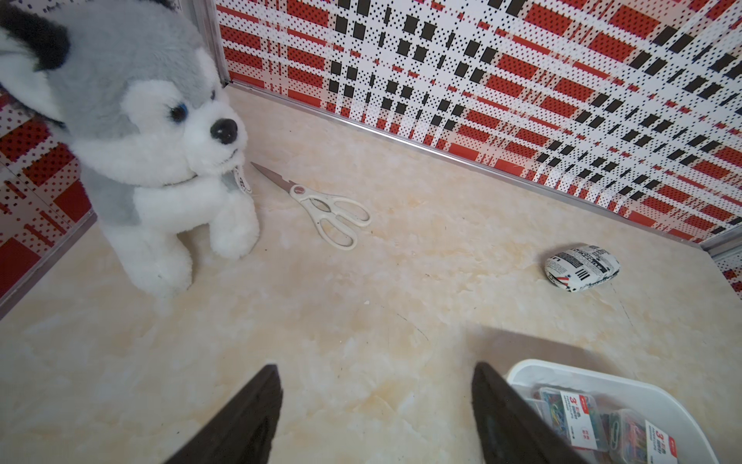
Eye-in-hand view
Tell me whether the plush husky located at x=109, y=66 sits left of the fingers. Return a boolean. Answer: True
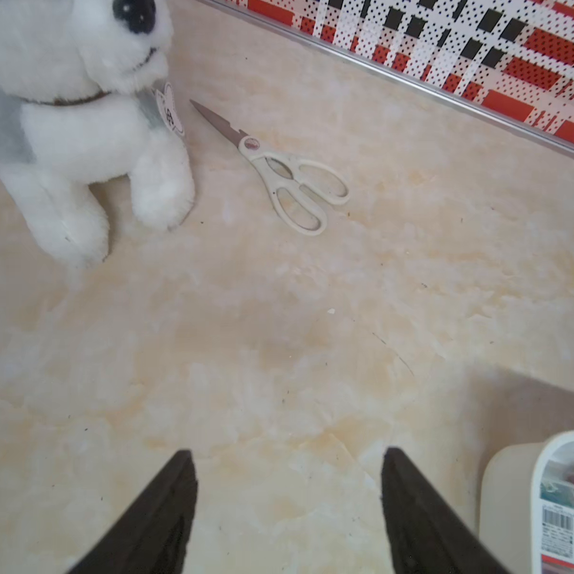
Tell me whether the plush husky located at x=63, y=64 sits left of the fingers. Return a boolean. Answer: True
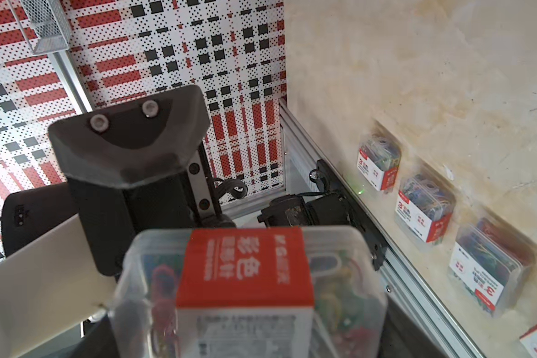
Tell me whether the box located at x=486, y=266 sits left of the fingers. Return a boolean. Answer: False
